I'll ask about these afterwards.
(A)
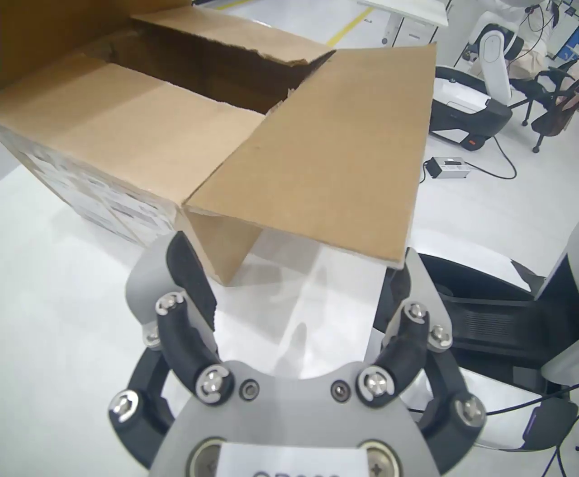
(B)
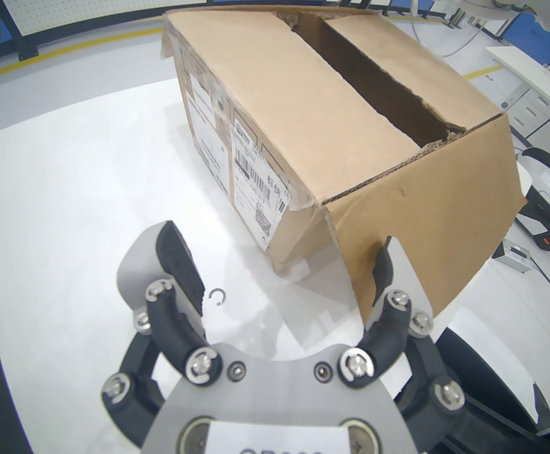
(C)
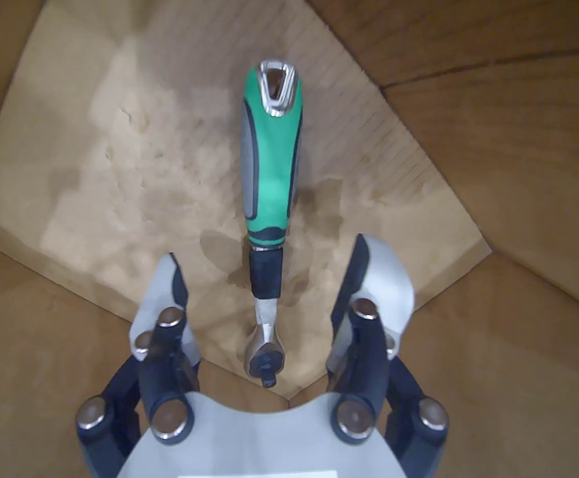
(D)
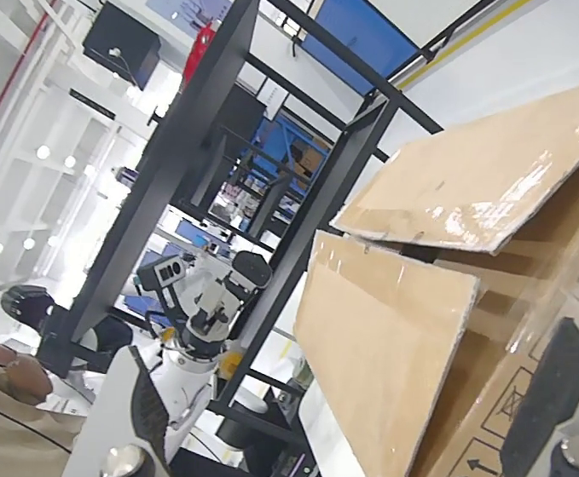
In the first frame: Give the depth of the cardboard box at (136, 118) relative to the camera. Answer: 159 mm
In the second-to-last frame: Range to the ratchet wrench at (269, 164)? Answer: 107 mm
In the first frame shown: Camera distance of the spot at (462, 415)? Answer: 57 mm
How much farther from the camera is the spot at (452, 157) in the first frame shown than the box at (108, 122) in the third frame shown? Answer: 1280 mm
